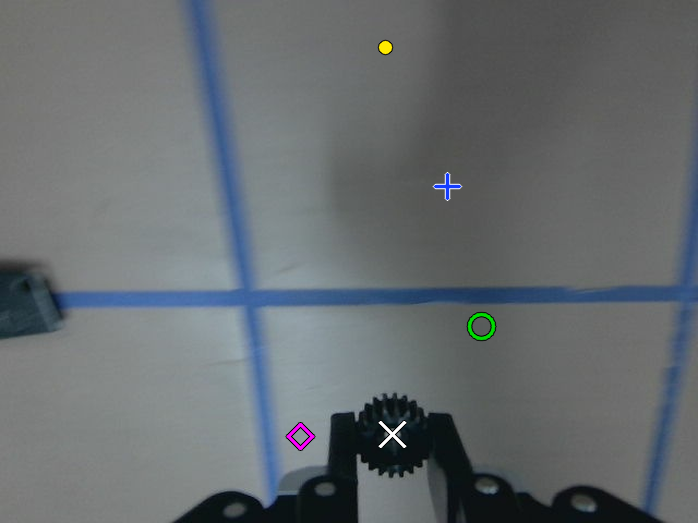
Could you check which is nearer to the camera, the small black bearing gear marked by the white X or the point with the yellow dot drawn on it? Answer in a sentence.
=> Of the point with the yellow dot drawn on it and the small black bearing gear marked by the white X, the one nearer the lens is the small black bearing gear marked by the white X.
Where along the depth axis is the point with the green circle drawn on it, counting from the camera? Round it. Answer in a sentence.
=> The image puts the point with the green circle drawn on it at a depth of 0.28 m.
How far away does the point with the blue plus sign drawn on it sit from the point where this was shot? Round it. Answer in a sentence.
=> The point with the blue plus sign drawn on it appears at a camera distance of 0.25 m.
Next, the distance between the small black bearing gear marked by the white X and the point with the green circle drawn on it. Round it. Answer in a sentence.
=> Measured point to point, the small black bearing gear marked by the white X and the point with the green circle drawn on it are 0.13 m apart.
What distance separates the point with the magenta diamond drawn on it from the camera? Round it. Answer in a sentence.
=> The depth of the point with the magenta diamond drawn on it is 0.30 m.
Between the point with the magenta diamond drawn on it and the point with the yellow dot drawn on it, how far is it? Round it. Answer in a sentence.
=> The distance separating the point with the yellow dot drawn on it and the point with the magenta diamond drawn on it is roughly 0.22 m.
